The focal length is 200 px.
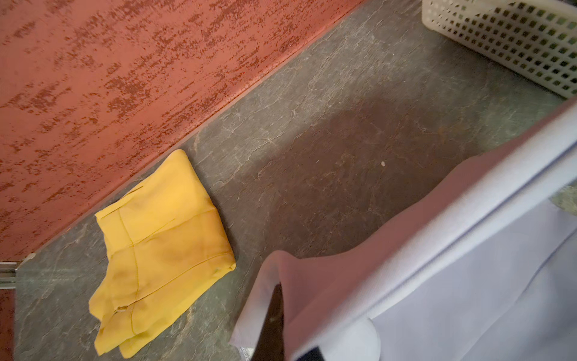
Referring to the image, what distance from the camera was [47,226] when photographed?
41.4 cm

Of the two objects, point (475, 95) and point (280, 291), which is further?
point (475, 95)

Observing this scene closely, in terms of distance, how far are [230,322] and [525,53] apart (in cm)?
52.2

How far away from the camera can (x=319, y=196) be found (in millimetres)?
311

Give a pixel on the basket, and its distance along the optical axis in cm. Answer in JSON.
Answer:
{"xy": [514, 41], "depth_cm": 27.1}

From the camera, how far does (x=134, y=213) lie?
34.9 cm

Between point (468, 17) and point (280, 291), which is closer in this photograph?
point (280, 291)

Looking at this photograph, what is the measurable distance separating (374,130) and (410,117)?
0.057m

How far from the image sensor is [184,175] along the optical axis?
350mm

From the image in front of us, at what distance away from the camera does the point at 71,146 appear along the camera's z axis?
0.337m

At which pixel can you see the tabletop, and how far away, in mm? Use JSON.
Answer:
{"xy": [328, 140], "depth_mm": 341}

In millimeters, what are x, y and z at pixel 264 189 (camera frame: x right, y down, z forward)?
(-36, 17, 337)

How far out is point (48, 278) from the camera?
1.237ft

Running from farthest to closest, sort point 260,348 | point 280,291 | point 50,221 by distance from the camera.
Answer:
1. point 50,221
2. point 280,291
3. point 260,348

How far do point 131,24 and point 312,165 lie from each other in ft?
1.025

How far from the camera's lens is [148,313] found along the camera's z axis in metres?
0.274

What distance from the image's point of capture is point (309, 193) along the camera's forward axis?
1.037 ft

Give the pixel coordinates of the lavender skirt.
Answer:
(452, 265)

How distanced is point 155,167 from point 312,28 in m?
0.429

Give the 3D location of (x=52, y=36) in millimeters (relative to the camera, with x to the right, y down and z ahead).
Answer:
(-280, -160, 243)

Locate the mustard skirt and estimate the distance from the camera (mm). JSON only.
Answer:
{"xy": [162, 247], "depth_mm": 316}
